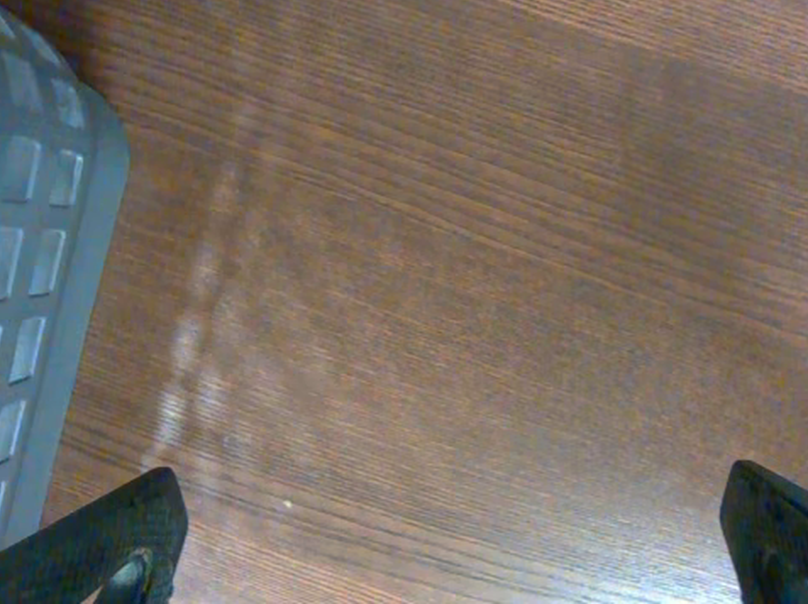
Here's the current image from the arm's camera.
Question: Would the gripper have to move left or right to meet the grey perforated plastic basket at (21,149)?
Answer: Left.

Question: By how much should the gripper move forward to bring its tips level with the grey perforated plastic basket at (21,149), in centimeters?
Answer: 11.8 centimeters.

